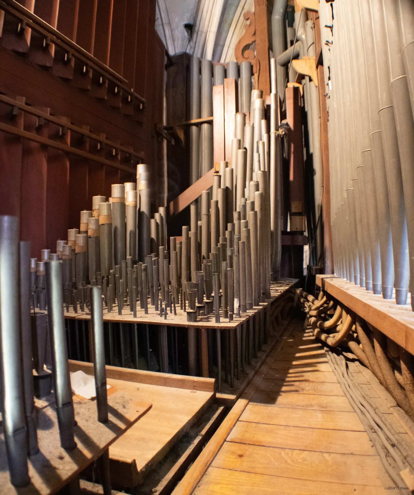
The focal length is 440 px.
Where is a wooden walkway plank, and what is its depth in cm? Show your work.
Location: (300, 464)
Edge pixels: (216, 456), (380, 469)
Apparent size = sqrt((380 - 216)**2 + (469 - 456)**2) = 165 px
Real size ~ 46.5 cm
Distance from the camera = focal length * real size / apparent size = 440 * 46.5 / 165 = 124.0 cm
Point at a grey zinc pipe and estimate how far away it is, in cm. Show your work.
Location: (27, 348)
Edge pixels: (23, 241), (31, 455)
Apparent size = sqrt((31 - 23)**2 + (455 - 241)**2) = 214 px
Real size ~ 41.4 cm
Distance from the camera = focal length * real size / apparent size = 440 * 41.4 / 214 = 85.1 cm
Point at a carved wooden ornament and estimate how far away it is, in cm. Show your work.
Location: (246, 42)
Edge pixels: (249, 12), (253, 71)
Apparent size = sqrt((253 - 249)**2 + (71 - 12)**2) = 59 px
Real size ~ 57.6 cm
Distance from the camera = focal length * real size / apparent size = 440 * 57.6 / 59 = 429.6 cm
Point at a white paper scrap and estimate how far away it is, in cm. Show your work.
Location: (83, 384)
Edge pixels: (70, 374), (96, 394)
Apparent size = sqrt((96 - 70)**2 + (394 - 374)**2) = 33 px
Real size ~ 8.2 cm
Distance from the camera = focal length * real size / apparent size = 440 * 8.2 / 33 = 109.3 cm
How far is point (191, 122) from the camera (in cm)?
408.1
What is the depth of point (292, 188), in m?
3.311
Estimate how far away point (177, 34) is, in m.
4.485
